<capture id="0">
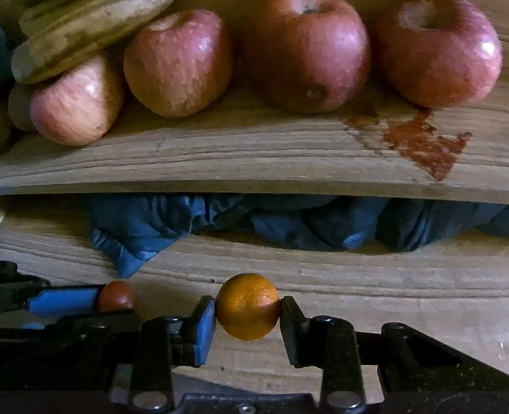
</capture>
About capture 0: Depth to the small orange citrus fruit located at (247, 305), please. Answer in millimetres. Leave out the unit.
134
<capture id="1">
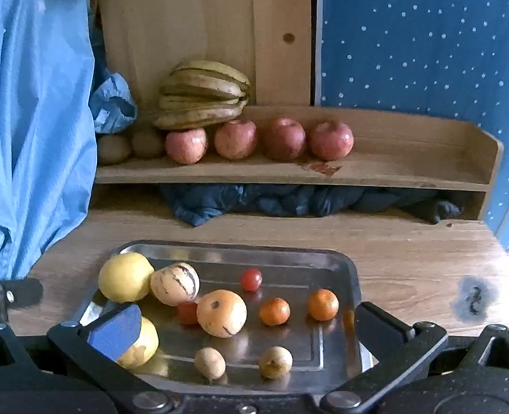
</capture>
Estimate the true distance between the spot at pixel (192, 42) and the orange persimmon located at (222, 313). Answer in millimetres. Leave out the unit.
418
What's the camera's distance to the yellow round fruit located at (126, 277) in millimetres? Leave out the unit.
320
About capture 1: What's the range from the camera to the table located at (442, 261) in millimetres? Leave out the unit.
385
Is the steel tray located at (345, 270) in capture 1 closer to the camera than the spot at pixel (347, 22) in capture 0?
No
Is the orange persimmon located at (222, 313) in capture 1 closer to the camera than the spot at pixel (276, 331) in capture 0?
No
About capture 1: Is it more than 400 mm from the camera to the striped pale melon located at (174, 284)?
No
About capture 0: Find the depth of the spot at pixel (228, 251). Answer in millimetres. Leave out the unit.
211
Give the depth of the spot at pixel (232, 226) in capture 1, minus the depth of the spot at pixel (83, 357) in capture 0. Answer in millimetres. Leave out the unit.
406
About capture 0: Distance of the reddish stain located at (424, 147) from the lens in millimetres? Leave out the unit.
143
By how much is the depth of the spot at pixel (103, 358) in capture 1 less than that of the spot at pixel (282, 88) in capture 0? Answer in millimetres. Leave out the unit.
85
